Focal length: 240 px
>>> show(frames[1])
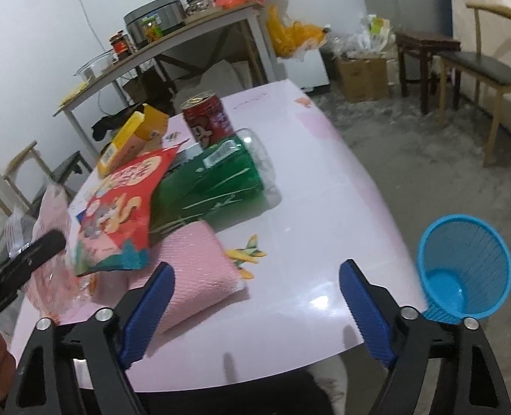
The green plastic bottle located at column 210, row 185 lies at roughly 23.8 cm from the camera.
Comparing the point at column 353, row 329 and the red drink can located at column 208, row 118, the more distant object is the red drink can located at column 208, row 118.
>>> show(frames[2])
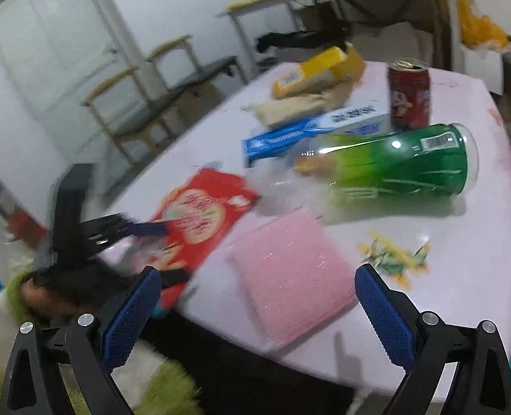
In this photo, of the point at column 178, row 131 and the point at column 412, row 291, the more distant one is the point at column 178, row 131.
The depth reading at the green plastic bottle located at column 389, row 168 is 19.8 cm.
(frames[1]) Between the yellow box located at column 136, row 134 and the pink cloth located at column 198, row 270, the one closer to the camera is the pink cloth.
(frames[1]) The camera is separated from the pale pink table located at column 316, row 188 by 27.2 cm.
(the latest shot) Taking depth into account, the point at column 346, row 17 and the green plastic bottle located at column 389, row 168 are 216.1 cm apart.
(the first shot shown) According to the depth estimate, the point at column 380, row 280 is 17.5 cm from the camera.
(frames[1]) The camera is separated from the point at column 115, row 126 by 120.4 cm.
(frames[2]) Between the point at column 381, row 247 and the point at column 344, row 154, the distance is 10.1 cm.
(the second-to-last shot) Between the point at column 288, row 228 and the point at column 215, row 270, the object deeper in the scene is the point at column 288, row 228.
